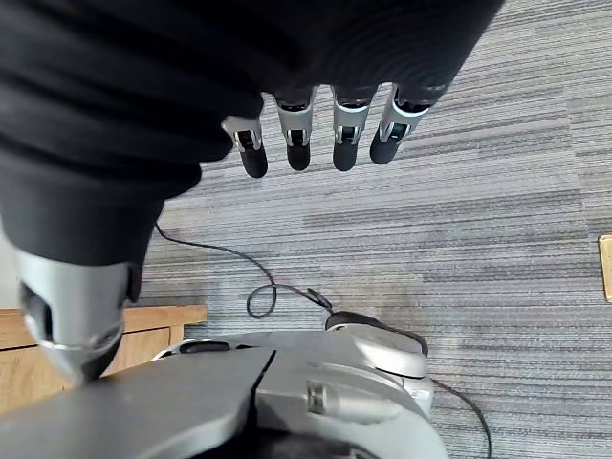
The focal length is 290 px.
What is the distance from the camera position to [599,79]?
520 mm

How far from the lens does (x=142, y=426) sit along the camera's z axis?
0.174 feet

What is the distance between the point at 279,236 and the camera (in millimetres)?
668

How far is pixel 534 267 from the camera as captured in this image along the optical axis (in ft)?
1.660

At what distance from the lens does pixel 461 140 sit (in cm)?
58.1

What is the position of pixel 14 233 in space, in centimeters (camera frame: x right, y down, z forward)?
(-5.1, -0.1, 5.1)

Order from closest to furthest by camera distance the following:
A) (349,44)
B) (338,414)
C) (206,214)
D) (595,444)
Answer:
(349,44) → (338,414) → (595,444) → (206,214)

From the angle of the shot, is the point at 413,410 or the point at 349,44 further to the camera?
the point at 413,410

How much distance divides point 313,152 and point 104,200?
67.2cm

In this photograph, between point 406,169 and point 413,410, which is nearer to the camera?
point 413,410

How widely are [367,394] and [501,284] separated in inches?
22.14

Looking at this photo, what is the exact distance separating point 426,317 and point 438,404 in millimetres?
151

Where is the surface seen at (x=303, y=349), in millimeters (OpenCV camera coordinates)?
(2, 41, 108)

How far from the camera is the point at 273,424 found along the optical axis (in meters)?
0.068

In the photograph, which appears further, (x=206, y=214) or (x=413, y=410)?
(x=206, y=214)

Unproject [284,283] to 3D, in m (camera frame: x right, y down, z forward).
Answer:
(-0.030, 0.097, 0.640)

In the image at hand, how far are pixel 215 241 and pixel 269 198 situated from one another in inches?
6.79

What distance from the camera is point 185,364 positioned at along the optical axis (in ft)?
0.282

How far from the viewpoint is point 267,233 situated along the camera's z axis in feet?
2.230

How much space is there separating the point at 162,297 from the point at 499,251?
75.4 centimetres

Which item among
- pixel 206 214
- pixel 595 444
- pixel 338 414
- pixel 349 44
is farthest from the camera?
pixel 206 214

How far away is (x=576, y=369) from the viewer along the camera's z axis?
466 millimetres

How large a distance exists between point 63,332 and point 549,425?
677 mm
